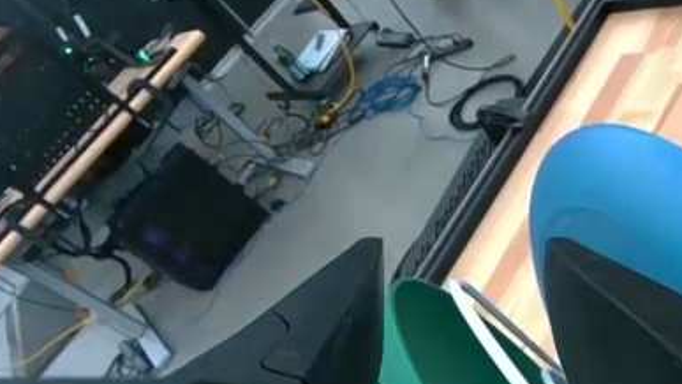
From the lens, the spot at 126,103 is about 240 cm away.
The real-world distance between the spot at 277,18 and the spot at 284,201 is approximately 185 cm.
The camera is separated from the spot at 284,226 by 277 cm.
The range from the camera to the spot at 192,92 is 280 cm.
